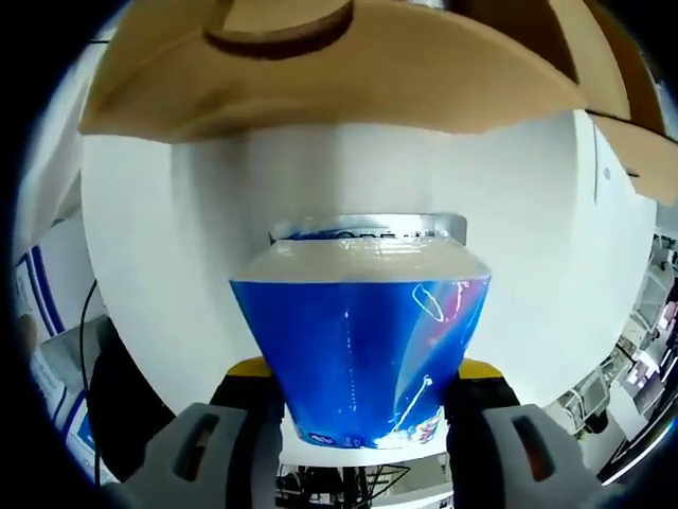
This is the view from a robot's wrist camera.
Comparing point <496, 320> and point <332, 204>, the more distant object is point <496, 320>.
The distance between the camera and point <407, 123> comes out to 0.098 m.
The real-world distance between point <407, 123> and point <496, 320> is approximately 0.164 m.
Of the two, point <334, 311> and point <362, 188>, the farther is point <362, 188>.
distance from point <362, 188> to point <332, 204> is roughly 0.019 m
